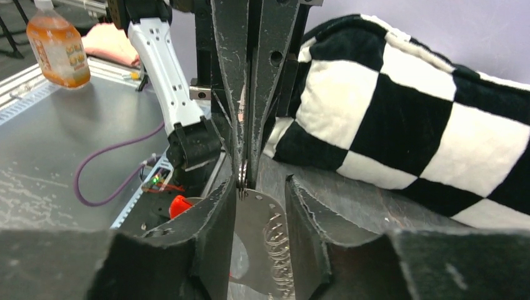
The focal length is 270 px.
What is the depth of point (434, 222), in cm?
60.3
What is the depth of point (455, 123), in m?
0.489
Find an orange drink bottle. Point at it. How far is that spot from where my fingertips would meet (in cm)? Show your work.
Where the fingertips would meet: pixel (260, 181), depth ≈ 15.0 cm
Orange drink bottle: pixel (54, 37), depth ≈ 59.4 cm
Ahead = object depth − fingertip depth = 59.4 − 15.0 = 44.4 cm
Right of the fingertips ≈ -46.4 cm
Down from the fingertips ≈ -26.9 cm
Distance = √(ahead² + right² + down²) = √(44.4² + (-46.4)² + (-26.9)²) = 69.6 cm
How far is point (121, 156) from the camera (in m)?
0.567
